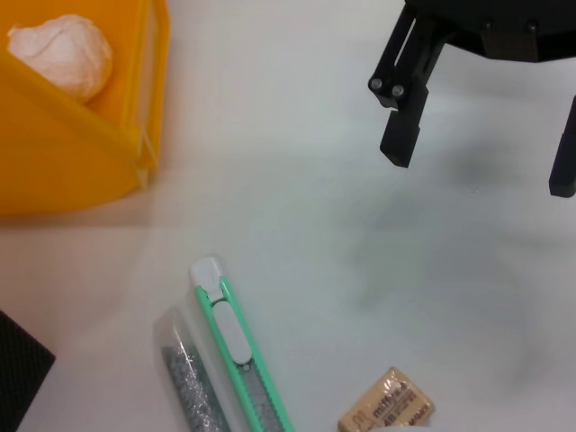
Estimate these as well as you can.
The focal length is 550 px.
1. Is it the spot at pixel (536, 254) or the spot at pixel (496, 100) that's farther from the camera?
spot at pixel (496, 100)
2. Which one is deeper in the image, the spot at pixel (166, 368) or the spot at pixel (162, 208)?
spot at pixel (162, 208)
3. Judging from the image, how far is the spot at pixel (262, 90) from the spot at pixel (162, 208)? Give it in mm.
98
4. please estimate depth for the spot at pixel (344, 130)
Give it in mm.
309
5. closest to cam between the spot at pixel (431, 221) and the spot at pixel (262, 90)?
spot at pixel (431, 221)
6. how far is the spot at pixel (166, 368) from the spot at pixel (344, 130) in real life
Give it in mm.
159
